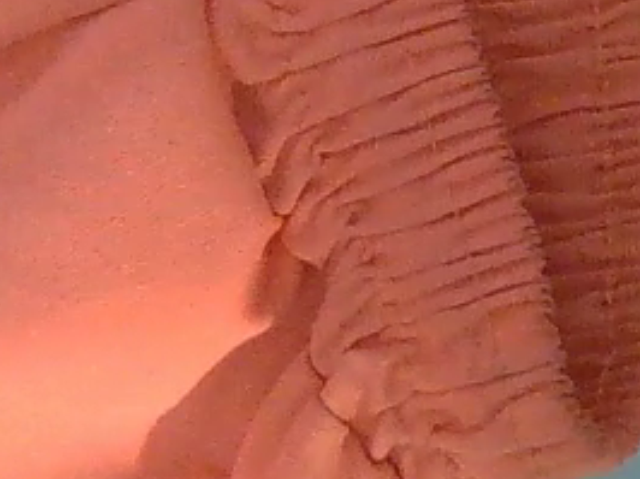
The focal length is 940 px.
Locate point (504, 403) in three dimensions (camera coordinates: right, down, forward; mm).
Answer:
(26, 23, 132)

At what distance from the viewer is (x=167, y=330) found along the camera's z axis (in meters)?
0.145

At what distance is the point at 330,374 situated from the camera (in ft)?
0.467

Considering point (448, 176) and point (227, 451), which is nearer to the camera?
point (448, 176)

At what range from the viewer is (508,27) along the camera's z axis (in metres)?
0.143

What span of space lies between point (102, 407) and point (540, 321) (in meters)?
0.068

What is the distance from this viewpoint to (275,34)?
0.139 meters

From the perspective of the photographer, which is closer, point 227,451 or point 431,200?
point 431,200

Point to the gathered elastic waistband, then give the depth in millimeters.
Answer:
[441, 90], 134 millimeters

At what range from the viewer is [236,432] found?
6.05 inches

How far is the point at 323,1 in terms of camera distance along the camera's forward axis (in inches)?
5.37

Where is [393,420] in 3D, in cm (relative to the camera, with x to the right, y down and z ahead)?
(1.1, 2.7, 14.0)

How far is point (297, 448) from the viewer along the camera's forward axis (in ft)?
0.474

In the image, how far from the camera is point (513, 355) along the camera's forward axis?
0.432ft

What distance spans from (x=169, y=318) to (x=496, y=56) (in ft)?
0.211

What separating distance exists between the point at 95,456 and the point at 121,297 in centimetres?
2.7

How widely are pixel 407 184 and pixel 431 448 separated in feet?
0.128
